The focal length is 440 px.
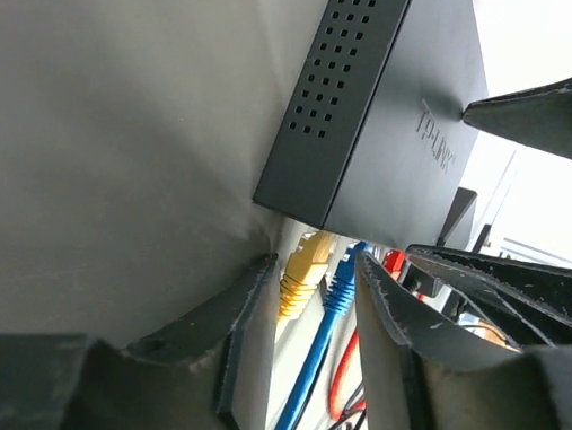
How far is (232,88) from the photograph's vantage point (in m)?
0.109

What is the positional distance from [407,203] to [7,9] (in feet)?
0.481

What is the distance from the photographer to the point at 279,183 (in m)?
0.128

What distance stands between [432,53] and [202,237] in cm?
9.8

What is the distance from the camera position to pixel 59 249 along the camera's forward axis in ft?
0.279

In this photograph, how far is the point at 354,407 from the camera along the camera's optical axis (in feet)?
1.041

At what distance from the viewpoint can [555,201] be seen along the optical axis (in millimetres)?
781

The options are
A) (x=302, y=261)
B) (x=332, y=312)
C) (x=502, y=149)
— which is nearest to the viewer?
(x=302, y=261)

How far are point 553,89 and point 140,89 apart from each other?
166 millimetres

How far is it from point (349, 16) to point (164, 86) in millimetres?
64

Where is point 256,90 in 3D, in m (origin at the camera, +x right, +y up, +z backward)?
(-0.008, 0.033, -0.116)

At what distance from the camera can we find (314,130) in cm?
12.5

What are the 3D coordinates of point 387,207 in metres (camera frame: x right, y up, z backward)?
(0.037, 0.003, -0.159)

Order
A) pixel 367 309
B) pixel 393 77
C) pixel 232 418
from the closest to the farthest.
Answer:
pixel 232 418 < pixel 367 309 < pixel 393 77

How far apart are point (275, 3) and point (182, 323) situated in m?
0.080

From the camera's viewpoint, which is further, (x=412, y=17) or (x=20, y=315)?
(x=412, y=17)

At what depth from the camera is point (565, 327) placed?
0.493 ft

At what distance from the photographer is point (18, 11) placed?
66mm

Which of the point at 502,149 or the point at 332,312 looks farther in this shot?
the point at 502,149

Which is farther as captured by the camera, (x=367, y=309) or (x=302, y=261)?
(x=302, y=261)

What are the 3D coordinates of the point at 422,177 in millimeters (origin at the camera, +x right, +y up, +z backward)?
(58, 16, -183)

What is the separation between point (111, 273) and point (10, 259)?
2.2 centimetres

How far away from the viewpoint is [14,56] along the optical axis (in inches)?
2.65
